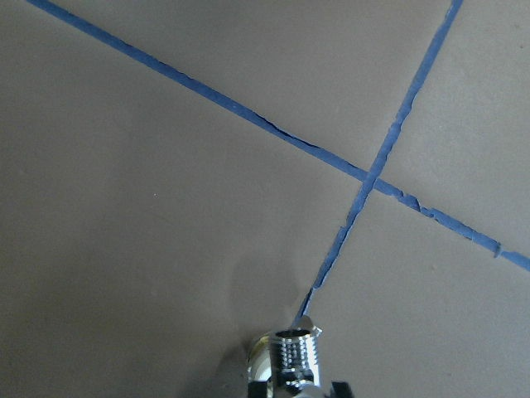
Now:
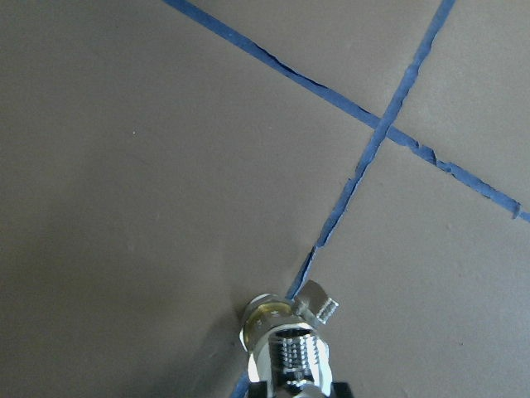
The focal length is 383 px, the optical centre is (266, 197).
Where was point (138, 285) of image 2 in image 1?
[160, 325]
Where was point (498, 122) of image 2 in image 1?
[476, 170]
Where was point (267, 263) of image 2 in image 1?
[270, 303]
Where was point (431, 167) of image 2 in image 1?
[416, 214]
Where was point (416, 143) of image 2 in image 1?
[401, 192]
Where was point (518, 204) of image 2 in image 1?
[499, 244]
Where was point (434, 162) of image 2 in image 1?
[418, 209]
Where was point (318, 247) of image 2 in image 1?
[315, 288]
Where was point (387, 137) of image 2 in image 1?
[374, 188]
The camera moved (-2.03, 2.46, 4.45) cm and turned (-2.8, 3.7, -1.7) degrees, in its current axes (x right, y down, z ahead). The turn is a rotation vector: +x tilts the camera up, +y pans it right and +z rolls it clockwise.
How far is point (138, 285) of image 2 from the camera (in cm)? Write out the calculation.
Match in image 1: (160, 325)
Lens distortion: small
With the camera's turn undone = (160, 325) rotated by (2.8, -3.7, 1.7) degrees = (131, 303)
Disparity in y = 303 - 285 = 18 px
Pixels from centre = 303 - 197 = 106 px
Depth = (focal length × move down - pixels from centre × move ahead) / disparity = (383 × 2.46 - 106 × 4.45) / 18 = (942.18 - 471.7) / 18 = 470.48 / 18 = 26.1 cm
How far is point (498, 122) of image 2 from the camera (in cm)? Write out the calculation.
Match in image 1: (476, 170)
Lens distortion: small
With the camera's turn undone = (476, 170) rotated by (2.8, -3.7, 1.7) degrees = (447, 158)
Disparity in x = 447 - 498 = -51 px
Pixels from centre = 447 - 266 = 181 px
Depth = (focal length × move right - pixels from centre × move ahead) / disparity = (383 × (-2.03) - 181 × 4.45) / (-51) = (-777.49 - 805.45) / (-51) = -1582.94 / (-51) = 31.0 cm
